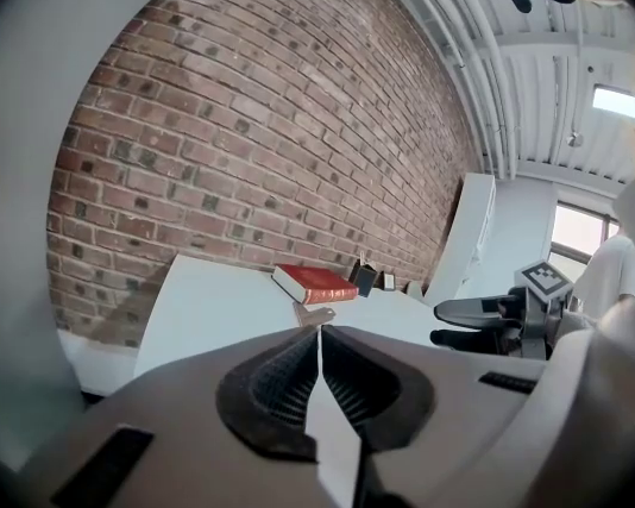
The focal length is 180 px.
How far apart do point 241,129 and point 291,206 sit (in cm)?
27.8

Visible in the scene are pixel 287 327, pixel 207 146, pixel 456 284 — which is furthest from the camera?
pixel 456 284

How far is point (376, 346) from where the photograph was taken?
0.260 feet

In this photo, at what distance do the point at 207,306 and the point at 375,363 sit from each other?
33.1cm

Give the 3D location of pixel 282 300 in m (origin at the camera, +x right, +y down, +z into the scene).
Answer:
(-0.089, 0.119, 0.449)

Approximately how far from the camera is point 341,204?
2.229 ft

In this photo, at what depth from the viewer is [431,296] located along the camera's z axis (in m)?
1.366

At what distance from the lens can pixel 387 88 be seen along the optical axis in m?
0.598

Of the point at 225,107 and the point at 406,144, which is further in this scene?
the point at 406,144

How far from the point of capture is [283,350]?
0.079 meters

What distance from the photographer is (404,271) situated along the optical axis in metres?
1.166

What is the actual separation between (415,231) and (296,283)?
94.7 centimetres

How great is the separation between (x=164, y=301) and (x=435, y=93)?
164.9 cm

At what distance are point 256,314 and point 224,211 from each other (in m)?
0.302

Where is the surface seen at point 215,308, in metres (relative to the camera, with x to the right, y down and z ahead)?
(-0.190, 0.106, 0.307)

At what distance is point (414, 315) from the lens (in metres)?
0.711

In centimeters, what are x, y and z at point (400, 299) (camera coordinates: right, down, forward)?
(44.5, 24.9, 91.6)

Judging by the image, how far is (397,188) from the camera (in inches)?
33.04

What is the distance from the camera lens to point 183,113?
310 millimetres

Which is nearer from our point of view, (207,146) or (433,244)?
(207,146)

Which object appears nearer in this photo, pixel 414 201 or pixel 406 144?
pixel 406 144

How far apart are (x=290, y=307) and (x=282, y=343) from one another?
0.360m

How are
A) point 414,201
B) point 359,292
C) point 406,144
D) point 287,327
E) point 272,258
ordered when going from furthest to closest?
point 414,201 > point 406,144 > point 359,292 > point 272,258 > point 287,327
